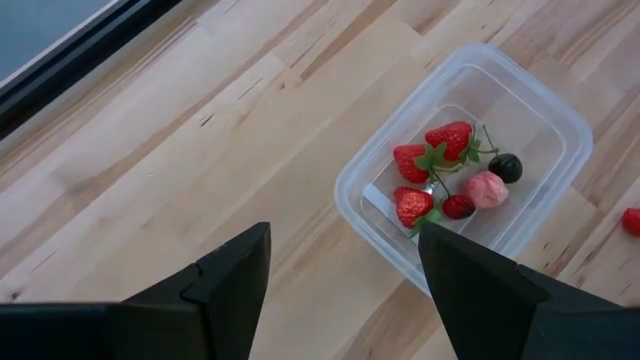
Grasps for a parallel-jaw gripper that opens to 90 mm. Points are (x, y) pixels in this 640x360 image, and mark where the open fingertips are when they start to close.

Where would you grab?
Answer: [[381, 111], [414, 140]]

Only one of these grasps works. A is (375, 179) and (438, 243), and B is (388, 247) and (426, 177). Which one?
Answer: A

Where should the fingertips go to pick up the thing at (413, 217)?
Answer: [[372, 192], [444, 231]]

